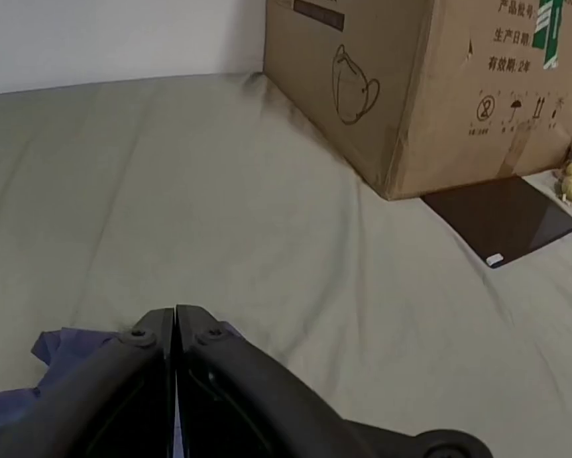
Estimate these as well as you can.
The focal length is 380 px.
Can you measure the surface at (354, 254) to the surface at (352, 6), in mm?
379 millimetres
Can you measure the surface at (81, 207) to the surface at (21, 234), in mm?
89 millimetres
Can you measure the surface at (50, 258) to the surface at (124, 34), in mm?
664 millimetres
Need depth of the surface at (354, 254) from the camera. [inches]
17.8 inches
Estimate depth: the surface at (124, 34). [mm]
766 millimetres
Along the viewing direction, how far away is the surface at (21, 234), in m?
0.381 metres
